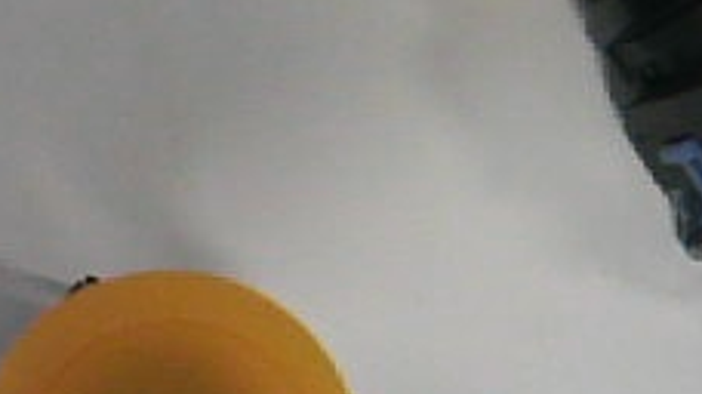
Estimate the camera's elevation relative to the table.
22.6 centimeters.

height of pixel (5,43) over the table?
0.0 centimeters.

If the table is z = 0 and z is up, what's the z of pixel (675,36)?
2.7 centimeters.

